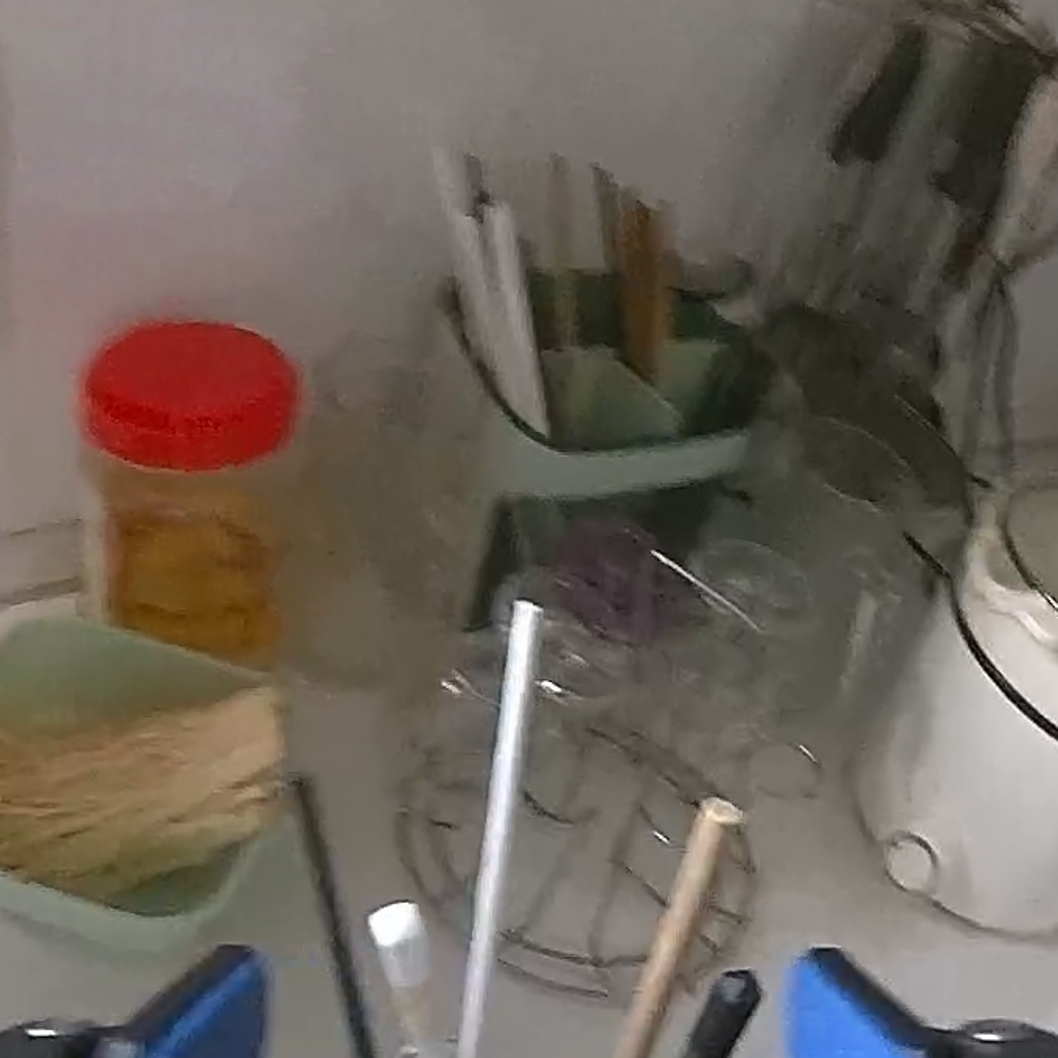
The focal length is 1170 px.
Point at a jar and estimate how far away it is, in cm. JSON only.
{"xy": [184, 407], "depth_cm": 43.5}
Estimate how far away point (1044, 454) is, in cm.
103.5
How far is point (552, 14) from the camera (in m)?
0.476
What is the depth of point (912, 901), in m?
0.581
